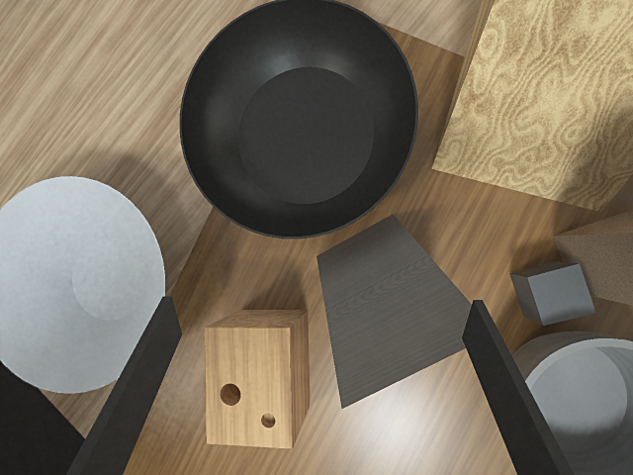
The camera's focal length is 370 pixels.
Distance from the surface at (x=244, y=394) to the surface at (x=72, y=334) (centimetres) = 17.1
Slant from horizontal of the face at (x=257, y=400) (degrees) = 0
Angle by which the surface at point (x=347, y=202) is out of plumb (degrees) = 48
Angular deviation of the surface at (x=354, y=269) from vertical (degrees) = 25
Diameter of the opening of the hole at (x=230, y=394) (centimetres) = 1.4
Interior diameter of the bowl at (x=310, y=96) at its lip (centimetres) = 16.3
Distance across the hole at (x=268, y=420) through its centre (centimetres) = 0.9
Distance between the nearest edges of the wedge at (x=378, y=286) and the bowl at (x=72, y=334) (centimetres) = 10.9
